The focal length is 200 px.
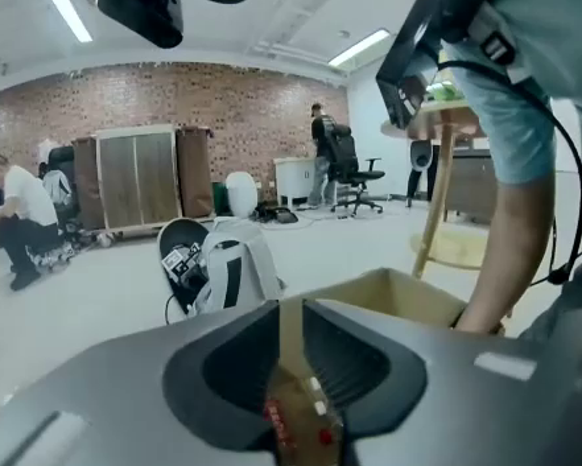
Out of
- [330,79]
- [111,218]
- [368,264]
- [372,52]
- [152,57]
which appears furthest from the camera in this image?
[330,79]

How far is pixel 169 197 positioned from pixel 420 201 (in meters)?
3.481

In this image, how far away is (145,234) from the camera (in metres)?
1.995

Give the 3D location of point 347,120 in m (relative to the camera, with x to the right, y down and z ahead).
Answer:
(1.214, -2.380, 3.758)

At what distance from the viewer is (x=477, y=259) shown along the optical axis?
50.9 centimetres

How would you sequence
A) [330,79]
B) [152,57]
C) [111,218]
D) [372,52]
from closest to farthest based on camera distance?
[111,218] → [152,57] → [372,52] → [330,79]

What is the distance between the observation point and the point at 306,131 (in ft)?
11.120

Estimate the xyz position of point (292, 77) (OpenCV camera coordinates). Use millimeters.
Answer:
(8, -2833, 3008)

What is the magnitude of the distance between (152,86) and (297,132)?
2483 mm

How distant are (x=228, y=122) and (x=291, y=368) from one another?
10.546 feet

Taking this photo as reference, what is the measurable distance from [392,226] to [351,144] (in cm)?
140.1

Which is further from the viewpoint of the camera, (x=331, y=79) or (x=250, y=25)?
(x=331, y=79)

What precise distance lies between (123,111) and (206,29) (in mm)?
1700

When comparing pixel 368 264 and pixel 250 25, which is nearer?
pixel 368 264

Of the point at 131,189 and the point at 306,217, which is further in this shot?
the point at 306,217

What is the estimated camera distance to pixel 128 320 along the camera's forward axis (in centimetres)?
70.4

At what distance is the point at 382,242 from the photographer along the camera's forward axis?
1.454 metres

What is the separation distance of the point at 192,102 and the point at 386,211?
3.182 metres

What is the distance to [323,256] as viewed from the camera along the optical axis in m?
1.305

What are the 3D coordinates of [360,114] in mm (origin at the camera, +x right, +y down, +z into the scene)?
(1421, -2386, 3479)

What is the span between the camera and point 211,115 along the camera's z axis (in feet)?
8.550

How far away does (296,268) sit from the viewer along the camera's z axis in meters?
1.169

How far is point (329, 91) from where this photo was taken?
341.7cm
